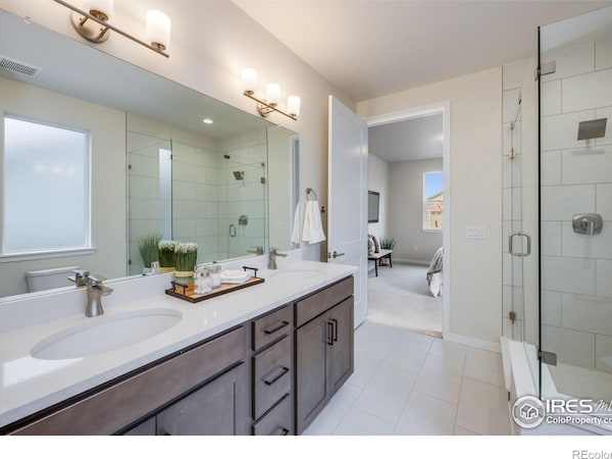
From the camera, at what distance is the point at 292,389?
128cm

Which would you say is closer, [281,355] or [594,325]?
[281,355]

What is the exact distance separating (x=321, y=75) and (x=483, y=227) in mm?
2102

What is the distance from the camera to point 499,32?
1.89 meters

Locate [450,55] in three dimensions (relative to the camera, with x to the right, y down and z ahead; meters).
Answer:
(1.21, -1.46, 2.17)

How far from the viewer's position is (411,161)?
6579 mm

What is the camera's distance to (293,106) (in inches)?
80.1

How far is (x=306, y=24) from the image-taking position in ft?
6.04

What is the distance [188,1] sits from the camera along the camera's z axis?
1413 mm

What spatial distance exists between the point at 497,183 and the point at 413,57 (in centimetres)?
133

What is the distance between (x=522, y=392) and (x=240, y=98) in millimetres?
2248

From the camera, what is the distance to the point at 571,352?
157 cm

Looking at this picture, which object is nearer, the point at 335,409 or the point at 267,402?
the point at 267,402

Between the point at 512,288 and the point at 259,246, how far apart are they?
2.23 metres

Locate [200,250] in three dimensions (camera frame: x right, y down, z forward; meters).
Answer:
(-0.60, 0.12, 1.51)

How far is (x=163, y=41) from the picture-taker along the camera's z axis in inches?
47.3

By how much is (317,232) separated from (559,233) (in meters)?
1.64

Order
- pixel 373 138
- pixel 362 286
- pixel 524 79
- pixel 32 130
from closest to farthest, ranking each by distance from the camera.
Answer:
pixel 32 130, pixel 524 79, pixel 362 286, pixel 373 138

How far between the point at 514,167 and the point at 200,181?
253cm

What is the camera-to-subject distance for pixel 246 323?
1.04 m

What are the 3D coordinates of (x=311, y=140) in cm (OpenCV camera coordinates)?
(5, -82, 240)

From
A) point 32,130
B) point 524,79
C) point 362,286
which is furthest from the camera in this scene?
point 362,286

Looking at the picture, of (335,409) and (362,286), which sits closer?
(335,409)
